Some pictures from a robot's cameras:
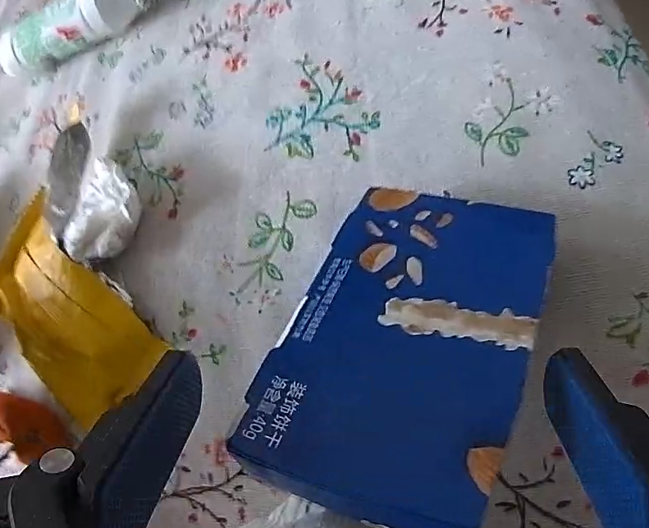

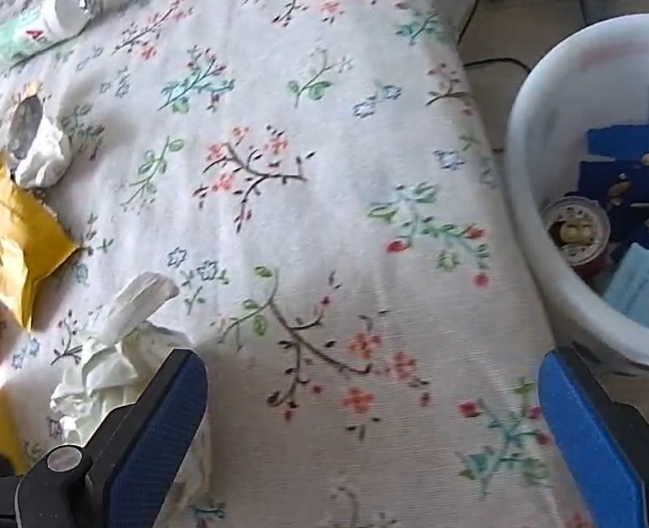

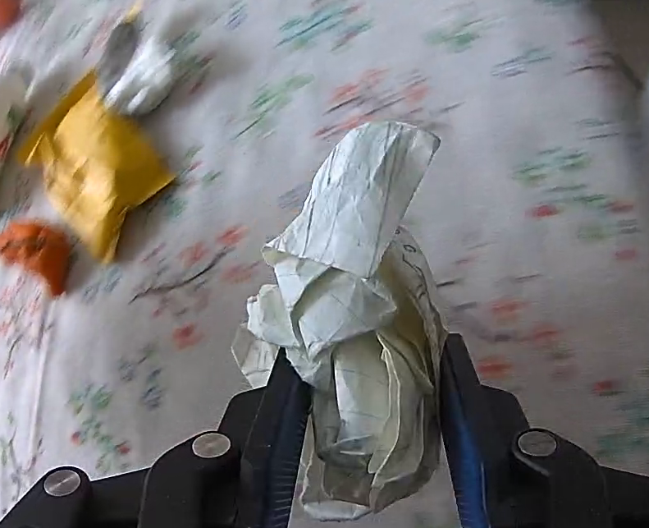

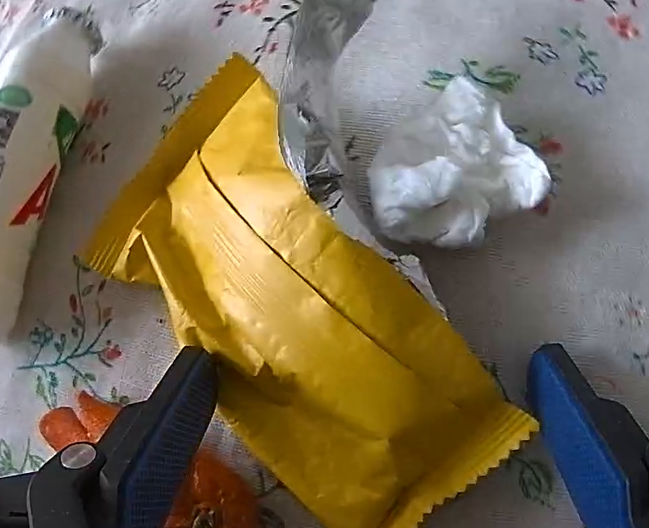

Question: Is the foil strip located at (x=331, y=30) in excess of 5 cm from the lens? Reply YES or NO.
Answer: YES.

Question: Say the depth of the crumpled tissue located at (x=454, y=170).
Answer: 11.3 cm.

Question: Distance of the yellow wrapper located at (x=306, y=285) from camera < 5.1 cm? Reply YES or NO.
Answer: NO.

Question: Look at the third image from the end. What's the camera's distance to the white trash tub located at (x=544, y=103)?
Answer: 22.1 cm.

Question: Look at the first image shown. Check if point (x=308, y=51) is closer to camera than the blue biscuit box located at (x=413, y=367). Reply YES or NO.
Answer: NO.

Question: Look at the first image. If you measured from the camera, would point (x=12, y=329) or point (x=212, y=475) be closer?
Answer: Point (x=212, y=475).

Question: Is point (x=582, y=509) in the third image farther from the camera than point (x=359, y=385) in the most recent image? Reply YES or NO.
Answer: NO.

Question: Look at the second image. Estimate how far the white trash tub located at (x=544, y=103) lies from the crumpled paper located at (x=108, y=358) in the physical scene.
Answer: 22.0 cm.

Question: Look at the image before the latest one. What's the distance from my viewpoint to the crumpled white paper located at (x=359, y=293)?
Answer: 9.7 cm.

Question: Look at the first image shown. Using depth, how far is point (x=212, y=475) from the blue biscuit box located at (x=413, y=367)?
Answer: 9.9 cm.

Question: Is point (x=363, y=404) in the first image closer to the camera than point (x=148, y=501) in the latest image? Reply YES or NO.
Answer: NO.

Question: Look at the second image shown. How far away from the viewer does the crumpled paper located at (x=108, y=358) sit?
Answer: 16.0 cm.

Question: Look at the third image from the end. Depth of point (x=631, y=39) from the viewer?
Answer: 21.6 cm.

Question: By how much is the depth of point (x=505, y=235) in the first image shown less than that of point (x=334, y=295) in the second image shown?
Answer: 6.4 cm.

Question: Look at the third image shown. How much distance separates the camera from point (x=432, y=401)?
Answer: 10.1 cm.

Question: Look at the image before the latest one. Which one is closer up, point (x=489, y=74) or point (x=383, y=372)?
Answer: Point (x=383, y=372).

